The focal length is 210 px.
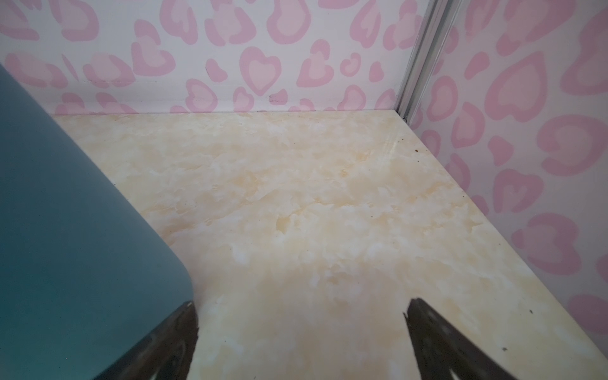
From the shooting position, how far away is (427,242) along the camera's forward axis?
225 millimetres

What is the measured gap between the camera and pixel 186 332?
8.4cm

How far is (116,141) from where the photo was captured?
0.315 meters

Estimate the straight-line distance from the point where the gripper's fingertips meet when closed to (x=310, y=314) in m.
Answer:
0.090

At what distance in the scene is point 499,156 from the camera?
0.290 m

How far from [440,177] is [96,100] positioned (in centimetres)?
58.5

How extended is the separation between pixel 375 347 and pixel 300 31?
0.412 metres

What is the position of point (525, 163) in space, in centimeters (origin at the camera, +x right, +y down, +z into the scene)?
(27.6, -3.1, 26.2)

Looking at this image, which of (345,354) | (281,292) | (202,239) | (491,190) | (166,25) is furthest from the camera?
(166,25)

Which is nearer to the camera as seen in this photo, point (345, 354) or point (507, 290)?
point (345, 354)

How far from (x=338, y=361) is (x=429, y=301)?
9.3 centimetres

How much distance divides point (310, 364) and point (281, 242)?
97 millimetres

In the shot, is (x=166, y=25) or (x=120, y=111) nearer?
(x=166, y=25)

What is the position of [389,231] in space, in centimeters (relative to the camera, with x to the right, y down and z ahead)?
(9.5, 4.1, 23.2)

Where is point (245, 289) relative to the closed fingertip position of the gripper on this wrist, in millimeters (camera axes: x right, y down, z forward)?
(-48, 30, 89)

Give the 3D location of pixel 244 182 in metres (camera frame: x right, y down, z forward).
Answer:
(-0.073, -0.010, 0.271)

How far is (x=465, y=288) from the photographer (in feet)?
0.635

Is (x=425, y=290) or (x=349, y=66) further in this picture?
(x=349, y=66)

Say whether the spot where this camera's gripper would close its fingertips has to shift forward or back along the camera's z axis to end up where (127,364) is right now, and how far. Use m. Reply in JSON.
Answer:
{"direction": "back", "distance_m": 0.033}

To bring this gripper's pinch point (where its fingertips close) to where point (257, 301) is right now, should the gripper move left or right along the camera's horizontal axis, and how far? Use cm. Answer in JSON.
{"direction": "left", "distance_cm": 3.6}

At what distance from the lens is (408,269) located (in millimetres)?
203

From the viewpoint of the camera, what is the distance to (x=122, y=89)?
0.376 metres

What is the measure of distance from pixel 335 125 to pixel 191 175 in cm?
24.2

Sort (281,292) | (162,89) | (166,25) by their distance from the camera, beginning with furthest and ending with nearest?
(162,89) > (166,25) > (281,292)

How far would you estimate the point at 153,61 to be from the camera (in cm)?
35.5

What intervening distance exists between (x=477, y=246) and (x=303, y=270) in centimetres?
18.7

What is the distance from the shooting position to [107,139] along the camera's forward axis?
317 mm
